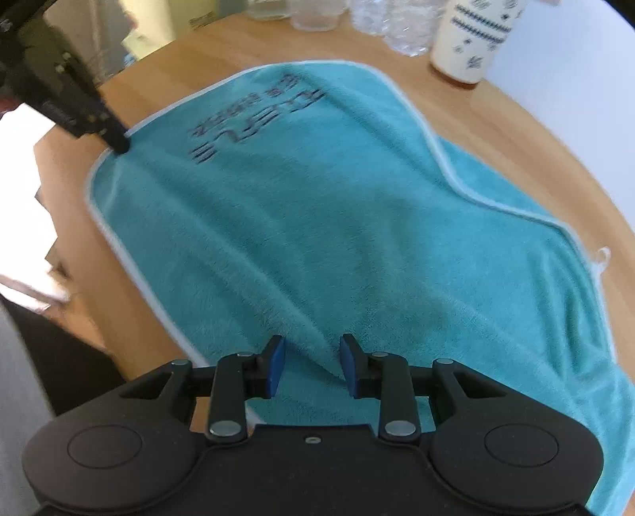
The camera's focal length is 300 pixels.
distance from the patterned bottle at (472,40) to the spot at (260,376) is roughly 0.338 meters
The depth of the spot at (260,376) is 0.093 meters.
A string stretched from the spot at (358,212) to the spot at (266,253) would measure 0.071 meters.
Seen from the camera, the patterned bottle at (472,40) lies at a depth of 0.203 meters.
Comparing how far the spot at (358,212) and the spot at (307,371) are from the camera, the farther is the spot at (358,212).
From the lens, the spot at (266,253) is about 0.196 meters away.
